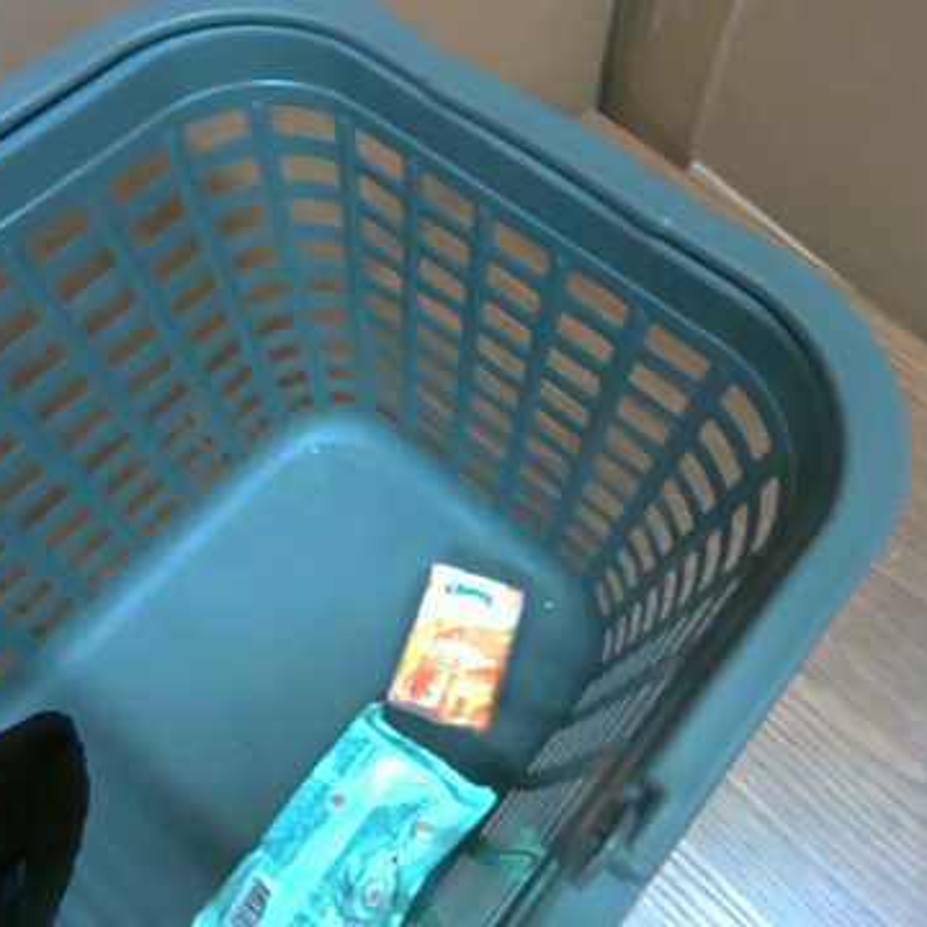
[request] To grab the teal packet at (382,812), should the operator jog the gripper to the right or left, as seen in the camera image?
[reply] Left.
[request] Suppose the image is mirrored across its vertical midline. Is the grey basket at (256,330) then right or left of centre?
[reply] Right.
